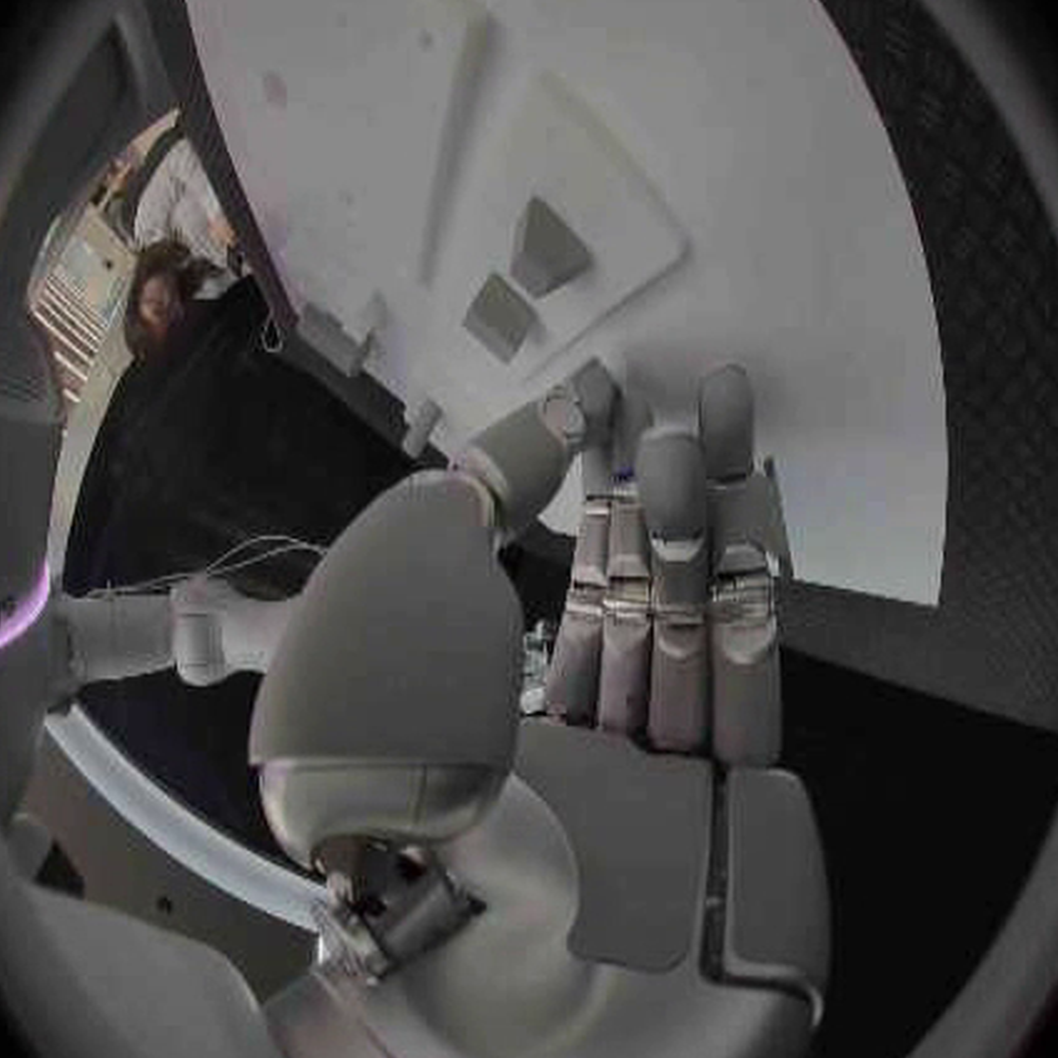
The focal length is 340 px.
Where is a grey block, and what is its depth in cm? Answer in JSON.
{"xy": [550, 253], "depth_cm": 7.6}
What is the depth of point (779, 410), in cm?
9.1
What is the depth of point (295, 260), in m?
0.152
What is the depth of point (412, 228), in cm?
10.7
